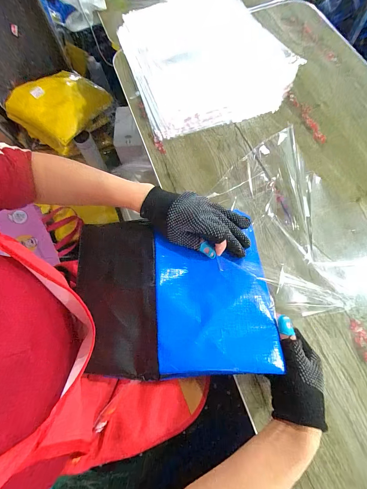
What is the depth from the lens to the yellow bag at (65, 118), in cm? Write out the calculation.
Opposite edges: (17, 86), (92, 131)
Real span across the line of sight ≈ 29.9 cm
Span in pixels = sqrt((92 - 17)^2 + (131 - 86)^2) = 87 px
Focal length ≈ 240 px
Distance = focal length * real span / span in pixels = 240 * 29.9 / 87 = 82.5 cm
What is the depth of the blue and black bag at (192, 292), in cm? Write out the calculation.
Opposite edges: (76, 291), (269, 291)
Real span across the line of sight ≈ 28.0 cm
Span in pixels = 269 - 76 = 193 px
Distance = focal length * real span / span in pixels = 240 * 28.0 / 193 = 34.8 cm
